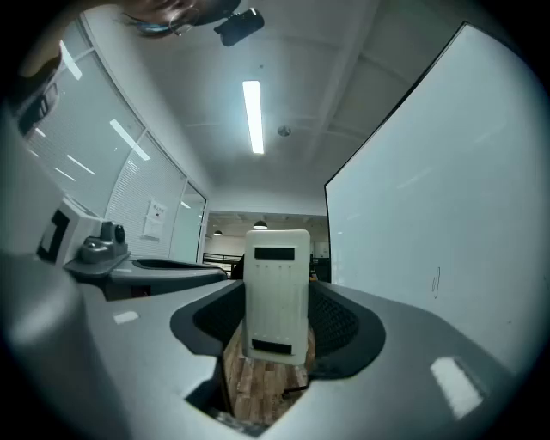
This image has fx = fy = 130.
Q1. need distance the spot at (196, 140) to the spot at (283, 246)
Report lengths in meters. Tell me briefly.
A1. Around 2.8 m, point to point.

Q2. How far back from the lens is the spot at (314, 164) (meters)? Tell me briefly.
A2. Looks like 2.6 m.

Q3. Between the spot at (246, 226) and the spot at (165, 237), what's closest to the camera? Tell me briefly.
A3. The spot at (165, 237) is the nearer one.

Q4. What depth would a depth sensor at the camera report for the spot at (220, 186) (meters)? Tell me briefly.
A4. Depth: 3.2 m.

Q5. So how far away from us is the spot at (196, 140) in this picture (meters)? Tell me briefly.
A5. 2.0 m, roughly.

